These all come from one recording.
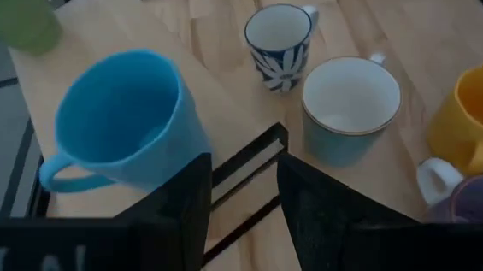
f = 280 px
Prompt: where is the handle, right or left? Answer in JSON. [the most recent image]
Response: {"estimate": "right"}

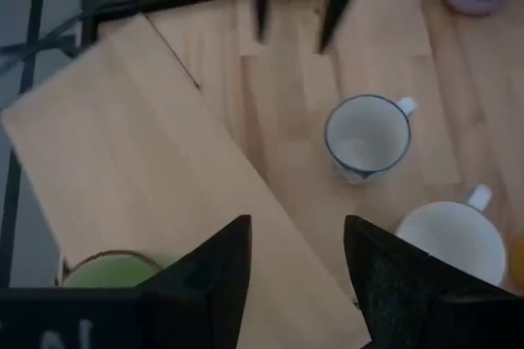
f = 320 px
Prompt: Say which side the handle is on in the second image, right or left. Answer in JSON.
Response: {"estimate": "right"}

